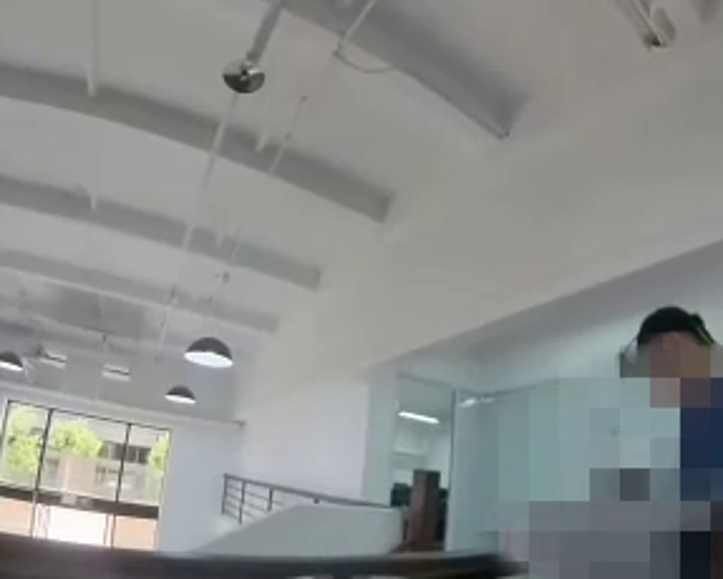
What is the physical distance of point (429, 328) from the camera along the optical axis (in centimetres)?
275.1

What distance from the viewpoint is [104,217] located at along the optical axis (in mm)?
3463

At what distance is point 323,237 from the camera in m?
4.080

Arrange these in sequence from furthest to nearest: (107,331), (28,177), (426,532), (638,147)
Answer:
(107,331) > (28,177) > (426,532) > (638,147)

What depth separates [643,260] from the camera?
1601 millimetres

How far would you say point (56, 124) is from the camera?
2574 millimetres

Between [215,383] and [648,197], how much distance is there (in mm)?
5781

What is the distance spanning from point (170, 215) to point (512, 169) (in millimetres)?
3203

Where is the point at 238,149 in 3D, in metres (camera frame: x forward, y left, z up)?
(3.011, 0.967, 1.160)

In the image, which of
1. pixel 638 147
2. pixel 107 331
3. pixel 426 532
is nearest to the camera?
pixel 638 147

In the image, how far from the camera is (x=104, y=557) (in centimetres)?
36.9

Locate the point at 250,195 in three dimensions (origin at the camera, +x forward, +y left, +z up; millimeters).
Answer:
(3511, 1010, 905)

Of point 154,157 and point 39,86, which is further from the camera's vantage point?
point 154,157

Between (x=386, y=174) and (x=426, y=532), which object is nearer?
(x=426, y=532)

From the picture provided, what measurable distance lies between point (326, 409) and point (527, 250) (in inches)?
102.65

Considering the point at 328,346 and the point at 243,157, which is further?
the point at 328,346

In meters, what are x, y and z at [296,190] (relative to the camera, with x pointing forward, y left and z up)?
(3.438, 0.573, 0.905)

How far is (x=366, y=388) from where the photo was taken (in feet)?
11.193

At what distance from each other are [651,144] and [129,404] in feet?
20.841

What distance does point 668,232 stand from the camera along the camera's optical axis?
1529mm

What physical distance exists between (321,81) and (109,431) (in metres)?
5.222

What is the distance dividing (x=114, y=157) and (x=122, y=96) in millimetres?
599

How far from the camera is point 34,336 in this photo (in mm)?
4574
